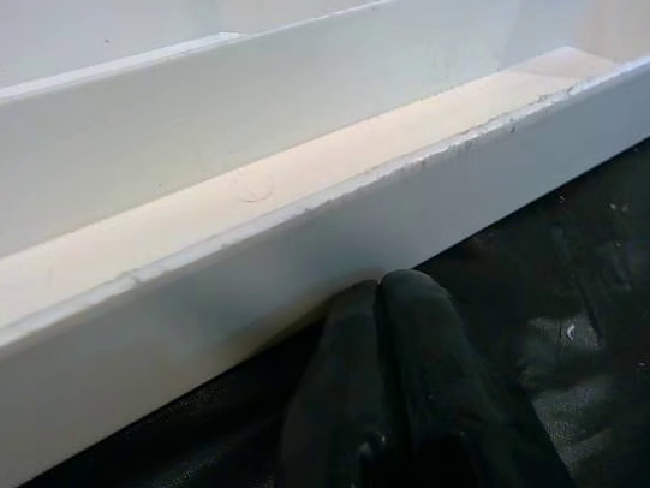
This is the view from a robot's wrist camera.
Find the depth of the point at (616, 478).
0.083 metres from the camera.
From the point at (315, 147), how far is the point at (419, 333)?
That's roughly 0.097 metres.
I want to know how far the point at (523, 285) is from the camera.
I'd say 0.109 metres.
